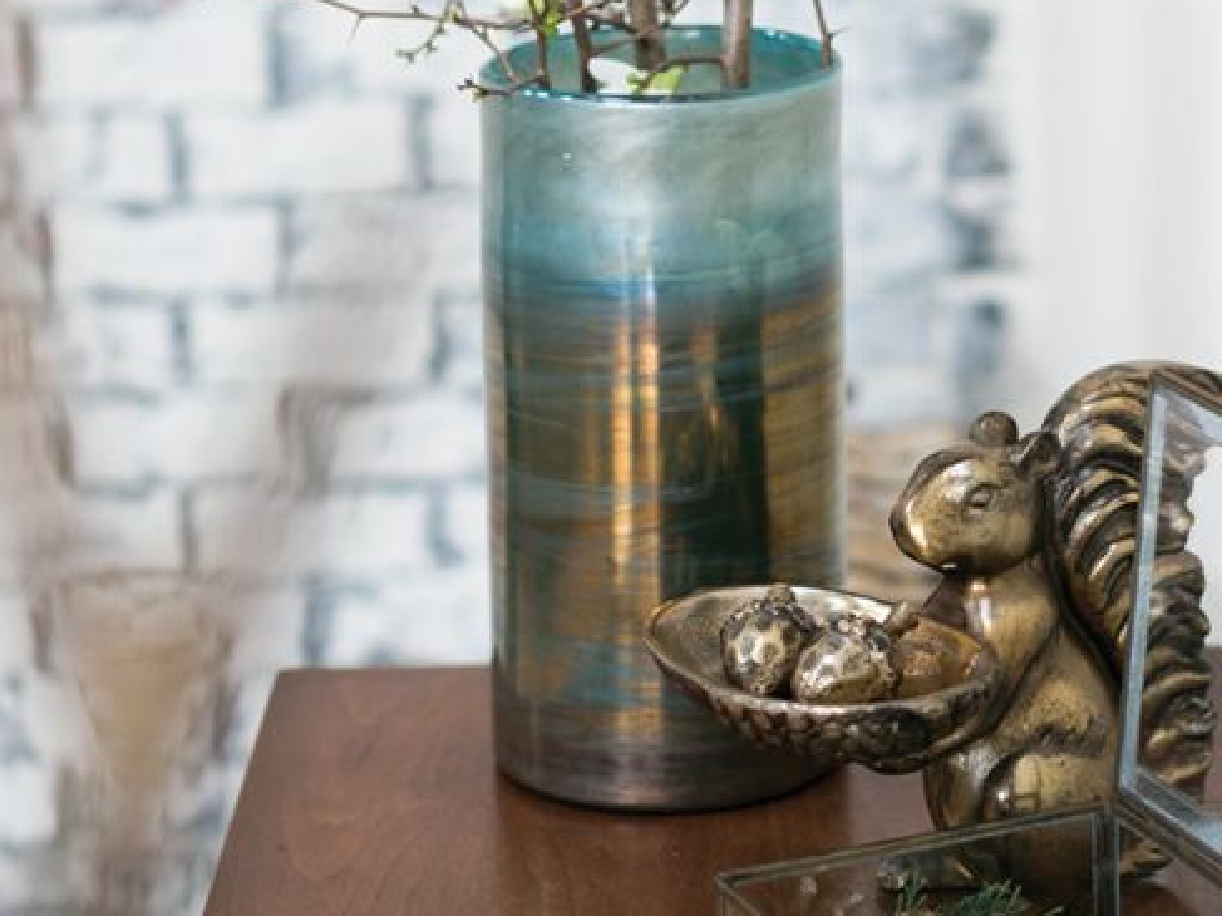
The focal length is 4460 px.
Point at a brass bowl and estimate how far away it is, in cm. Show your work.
Location: (799, 716)
Edges: (646, 638), (977, 716)
Apparent size = √((977 - 646)² + (716 - 638)²) = 340 px
True size ≈ 11.3 cm
Distance from the camera = focal length × true size / apparent size = 4460 × 11.3 / 340 = 148.2 cm
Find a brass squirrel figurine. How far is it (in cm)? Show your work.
Location: (1062, 593)
Edges: (1055, 811), (1085, 377)
Apparent size = √((1085 - 1055)² + (811 - 377)²) = 435 px
True size ≈ 14.9 cm
Distance from the camera = focal length × true size / apparent size = 4460 × 14.9 / 435 = 152.8 cm
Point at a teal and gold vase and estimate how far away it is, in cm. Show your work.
Location: (656, 397)
Edges: (621, 801), (686, 31)
Apparent size = √((686 - 621)² + (801 - 31)²) = 773 px
True size ≈ 28.2 cm
Distance from the camera = focal length × true size / apparent size = 4460 × 28.2 / 773 = 162.7 cm
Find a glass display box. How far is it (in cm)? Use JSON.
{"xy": [1175, 882], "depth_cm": 148.7}
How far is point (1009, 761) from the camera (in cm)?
152.9
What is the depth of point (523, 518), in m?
1.65
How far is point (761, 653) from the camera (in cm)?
151.0
